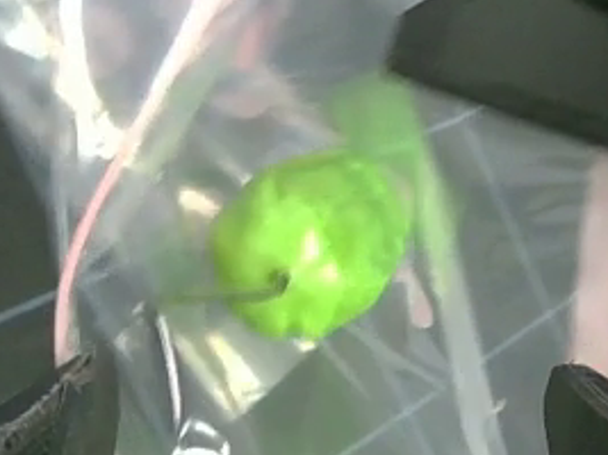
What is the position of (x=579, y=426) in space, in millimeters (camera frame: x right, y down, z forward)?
(41, 29, 128)

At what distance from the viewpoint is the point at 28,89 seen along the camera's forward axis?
13.28 inches

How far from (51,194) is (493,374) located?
216 millimetres

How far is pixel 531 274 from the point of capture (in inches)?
17.54

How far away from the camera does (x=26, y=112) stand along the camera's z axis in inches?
13.18

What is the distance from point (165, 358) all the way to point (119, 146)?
8.2 centimetres

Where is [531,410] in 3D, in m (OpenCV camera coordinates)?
(0.110, 0.089, 0.423)

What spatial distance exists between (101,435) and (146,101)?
233 millimetres

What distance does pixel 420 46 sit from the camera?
0.530 ft

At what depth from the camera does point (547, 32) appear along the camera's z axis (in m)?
0.150

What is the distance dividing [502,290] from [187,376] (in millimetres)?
172

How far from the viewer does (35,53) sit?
342 mm

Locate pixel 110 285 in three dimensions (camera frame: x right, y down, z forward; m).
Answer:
(-0.071, 0.022, 0.332)

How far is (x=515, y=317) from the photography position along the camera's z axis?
1.423 feet

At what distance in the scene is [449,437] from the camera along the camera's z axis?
394 mm

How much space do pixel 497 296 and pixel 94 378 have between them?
12.56 inches

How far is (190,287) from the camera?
1.125ft
